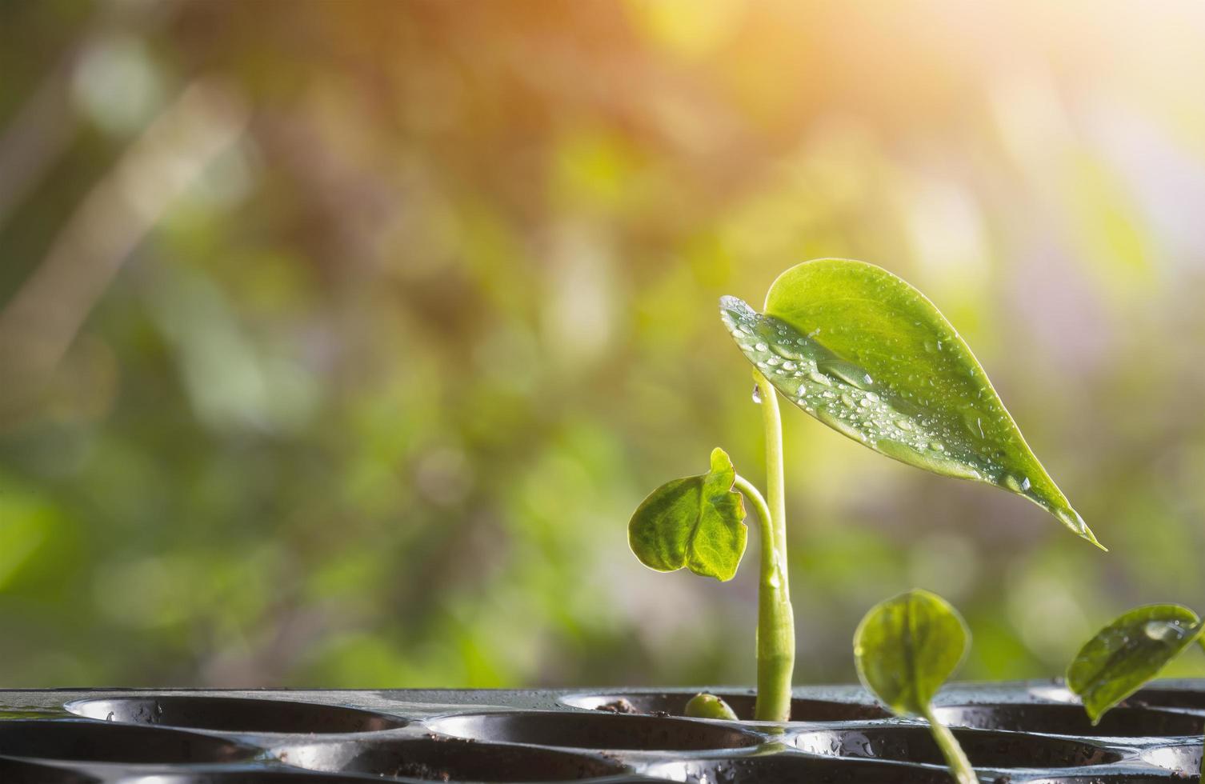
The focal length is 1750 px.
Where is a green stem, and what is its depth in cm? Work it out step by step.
Position in the image: (773, 574)
Endpoints: (756, 370), (775, 719)
Apparent span = sqrt((775 - 756)**2 + (719 - 370)**2) = 350 px
Real span ~ 4.5 cm
Distance = focal length * real span / apparent span = 1750 * 4.5 / 350 = 22.5 cm
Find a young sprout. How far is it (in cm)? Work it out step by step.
Position in the image: (864, 400)
Endpoints: (698, 574), (943, 317)
Apparent span = sqrt((943 - 698)**2 + (574 - 317)**2) = 355 px
Real span ~ 4.1 cm
Distance = focal length * real span / apparent span = 1750 * 4.1 / 355 = 20.2 cm
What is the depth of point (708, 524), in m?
0.227
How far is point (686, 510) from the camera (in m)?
0.225
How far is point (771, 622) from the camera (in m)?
0.225
